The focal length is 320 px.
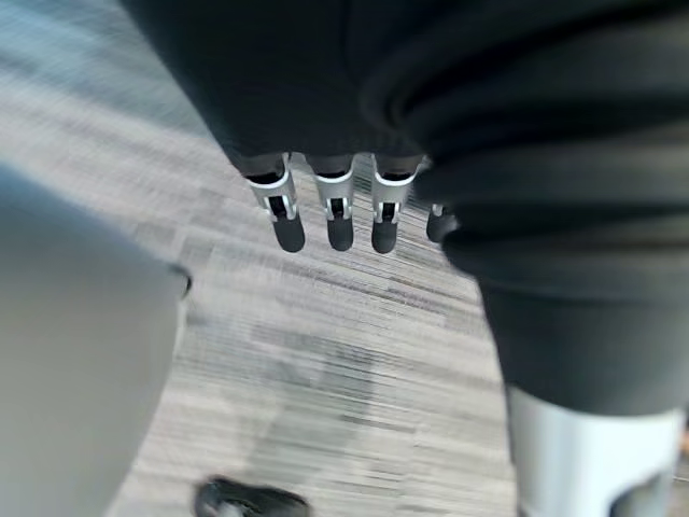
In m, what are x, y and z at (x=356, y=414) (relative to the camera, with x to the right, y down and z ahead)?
(0.004, 0.225, 0.508)

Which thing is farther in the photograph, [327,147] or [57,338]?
[57,338]

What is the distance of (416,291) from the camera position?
20.88 inches

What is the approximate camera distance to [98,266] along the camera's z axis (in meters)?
0.141

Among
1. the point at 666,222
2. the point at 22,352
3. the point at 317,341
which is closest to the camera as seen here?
the point at 666,222

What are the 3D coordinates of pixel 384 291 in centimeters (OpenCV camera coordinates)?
(4.9, 3.5, 51.6)

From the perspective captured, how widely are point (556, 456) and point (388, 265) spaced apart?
1.494 feet

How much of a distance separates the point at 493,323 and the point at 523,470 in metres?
0.034

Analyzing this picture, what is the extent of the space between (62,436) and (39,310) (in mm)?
51

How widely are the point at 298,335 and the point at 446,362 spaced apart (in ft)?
0.827

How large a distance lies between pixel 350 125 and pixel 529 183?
4.6 cm

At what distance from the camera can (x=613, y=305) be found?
1.96 inches

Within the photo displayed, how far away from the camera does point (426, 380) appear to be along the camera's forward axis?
0.538 meters

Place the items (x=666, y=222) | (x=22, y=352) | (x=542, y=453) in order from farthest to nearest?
(x=22, y=352) > (x=542, y=453) > (x=666, y=222)

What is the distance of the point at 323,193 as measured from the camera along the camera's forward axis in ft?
0.526

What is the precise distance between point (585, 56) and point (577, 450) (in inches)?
2.58

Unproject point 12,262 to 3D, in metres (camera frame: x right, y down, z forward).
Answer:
(-0.123, -0.003, 0.116)

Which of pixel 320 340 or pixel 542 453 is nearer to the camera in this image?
pixel 542 453

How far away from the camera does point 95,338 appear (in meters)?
0.136

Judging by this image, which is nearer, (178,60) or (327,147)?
(178,60)

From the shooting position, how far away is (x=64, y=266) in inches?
5.10

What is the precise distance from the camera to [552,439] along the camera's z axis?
0.064 meters

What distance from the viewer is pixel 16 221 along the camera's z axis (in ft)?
0.395
